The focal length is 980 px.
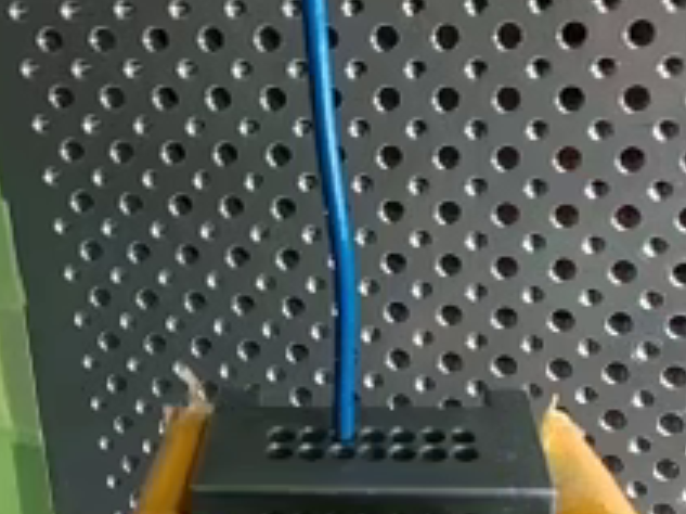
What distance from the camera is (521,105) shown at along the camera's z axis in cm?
32.2

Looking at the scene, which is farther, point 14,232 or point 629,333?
point 14,232

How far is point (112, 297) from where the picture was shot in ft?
1.28

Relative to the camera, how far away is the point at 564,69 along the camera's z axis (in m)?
0.31

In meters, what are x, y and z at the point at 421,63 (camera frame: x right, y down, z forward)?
(0.026, -0.064, 0.328)

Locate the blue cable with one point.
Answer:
[326,131]

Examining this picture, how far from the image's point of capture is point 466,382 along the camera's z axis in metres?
0.37

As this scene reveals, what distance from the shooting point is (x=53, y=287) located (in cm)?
39.4

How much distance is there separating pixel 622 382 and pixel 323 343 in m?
0.11

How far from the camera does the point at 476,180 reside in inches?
13.31

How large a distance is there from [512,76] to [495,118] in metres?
0.01

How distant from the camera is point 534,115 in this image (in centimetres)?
32.2

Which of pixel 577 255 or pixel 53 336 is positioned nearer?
pixel 577 255

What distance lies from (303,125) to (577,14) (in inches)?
3.84

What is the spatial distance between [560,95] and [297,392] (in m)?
0.16

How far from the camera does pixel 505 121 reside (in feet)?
1.07

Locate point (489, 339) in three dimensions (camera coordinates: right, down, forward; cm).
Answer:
(5.4, 3.1, 35.8)

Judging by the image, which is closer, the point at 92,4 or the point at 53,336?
the point at 92,4
